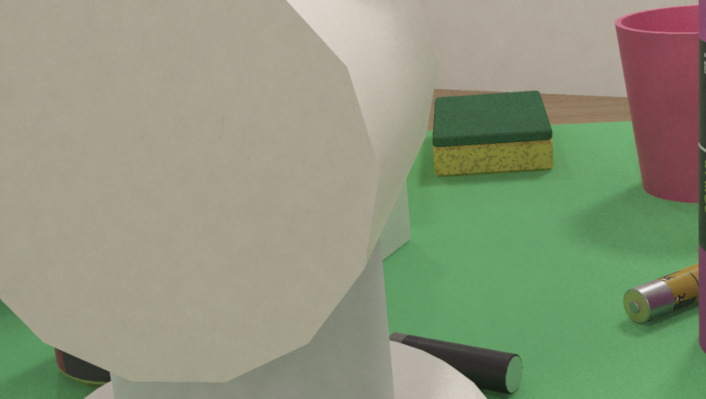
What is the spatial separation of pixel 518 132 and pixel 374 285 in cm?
36.5

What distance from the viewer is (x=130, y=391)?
29.4 centimetres

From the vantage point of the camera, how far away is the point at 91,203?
9.96 inches

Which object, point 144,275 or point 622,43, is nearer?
point 144,275

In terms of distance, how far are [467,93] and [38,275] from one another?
4.134 m

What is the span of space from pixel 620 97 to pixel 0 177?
3.955m

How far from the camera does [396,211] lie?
0.548m

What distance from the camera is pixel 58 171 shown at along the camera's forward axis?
0.826 feet

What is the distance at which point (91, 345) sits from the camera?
0.264 metres

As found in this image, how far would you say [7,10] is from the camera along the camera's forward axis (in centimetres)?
24.2

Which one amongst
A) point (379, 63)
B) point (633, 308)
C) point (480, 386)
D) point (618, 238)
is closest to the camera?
point (379, 63)

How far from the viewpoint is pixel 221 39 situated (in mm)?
236

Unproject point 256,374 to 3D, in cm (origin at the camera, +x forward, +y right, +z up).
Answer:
(28.0, -2.4, -4.3)

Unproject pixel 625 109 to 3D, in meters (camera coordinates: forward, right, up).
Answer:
(3.894, 0.925, 0.306)

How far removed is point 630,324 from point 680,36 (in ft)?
0.540

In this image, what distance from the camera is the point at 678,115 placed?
56.2 centimetres

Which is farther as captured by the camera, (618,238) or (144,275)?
(618,238)
